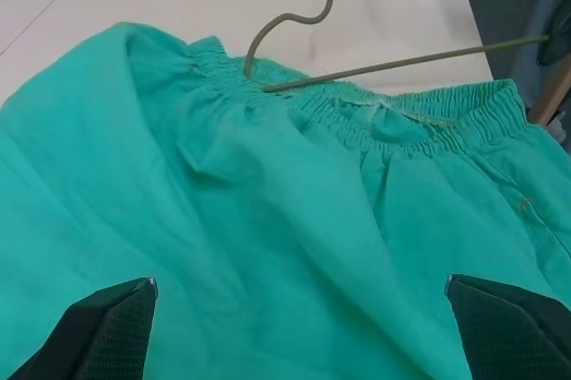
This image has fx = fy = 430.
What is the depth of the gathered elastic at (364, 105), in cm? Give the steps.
True size: about 17.8 cm
Opposite edges: (210, 83), (523, 128)
Apparent size = sqrt((523 - 210)^2 + (128 - 83)^2) = 316 px
Distance from the camera = focal length * true size / apparent size = 430 * 17.8 / 316 = 24.2 cm
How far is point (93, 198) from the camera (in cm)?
20.9
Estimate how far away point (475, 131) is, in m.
0.230
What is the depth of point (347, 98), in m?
0.262
